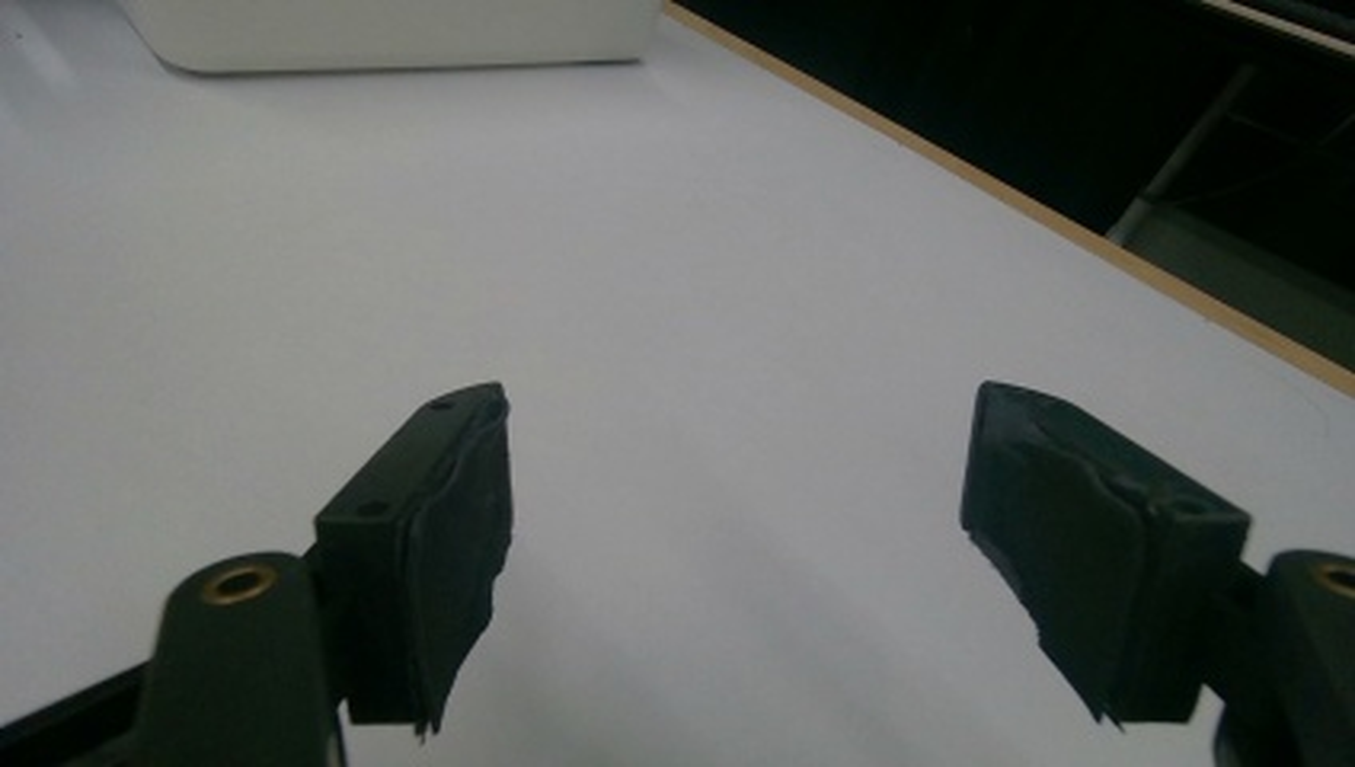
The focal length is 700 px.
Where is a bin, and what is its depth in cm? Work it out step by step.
Pixel: (401, 33)
Edges: (142, 36), (650, 36)
Apparent size = 650 - 142 = 508 px
Actual size ≈ 25.3 cm
Distance from the camera = focal length × actual size / apparent size = 700 × 25.3 / 508 = 34.9 cm
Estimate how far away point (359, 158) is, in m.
0.28
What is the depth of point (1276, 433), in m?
0.29
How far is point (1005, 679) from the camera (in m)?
0.17
